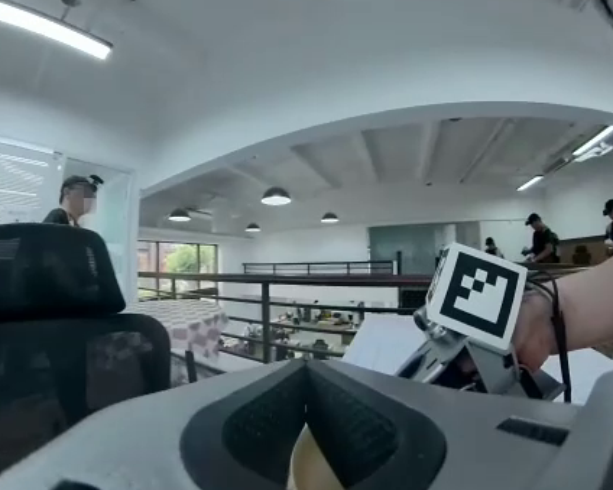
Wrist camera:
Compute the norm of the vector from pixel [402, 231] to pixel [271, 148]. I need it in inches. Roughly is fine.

246 in

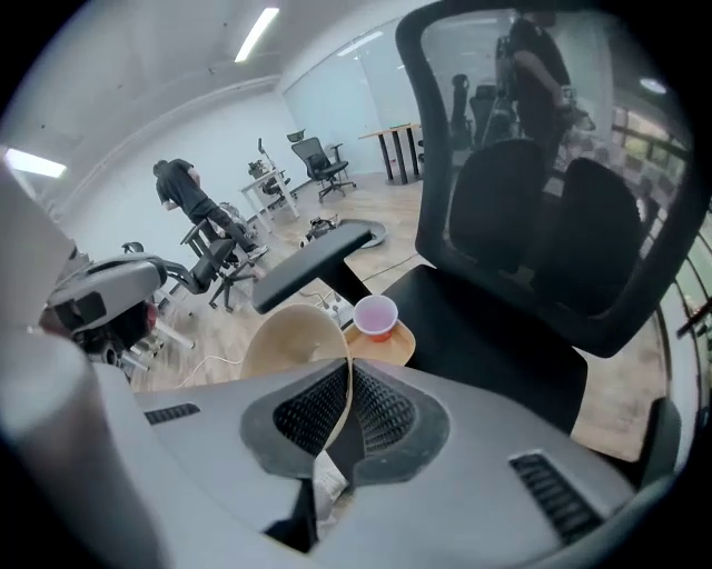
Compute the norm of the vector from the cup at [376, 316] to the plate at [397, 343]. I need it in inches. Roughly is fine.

3 in

